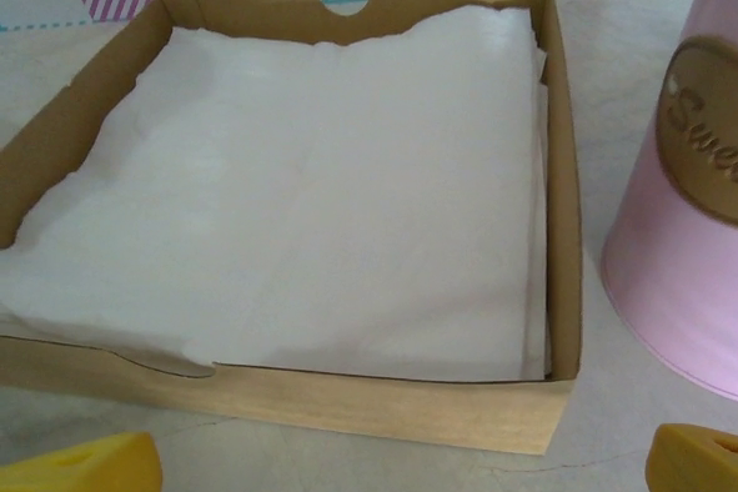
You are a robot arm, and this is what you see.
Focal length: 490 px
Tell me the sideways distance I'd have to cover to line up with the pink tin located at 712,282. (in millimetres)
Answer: It comes to 88 mm right.
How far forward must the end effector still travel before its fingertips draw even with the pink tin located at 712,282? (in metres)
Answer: 0.055 m along the approach axis.
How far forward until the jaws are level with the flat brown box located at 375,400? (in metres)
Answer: 0.037 m or so.
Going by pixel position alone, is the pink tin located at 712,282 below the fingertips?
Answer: No.
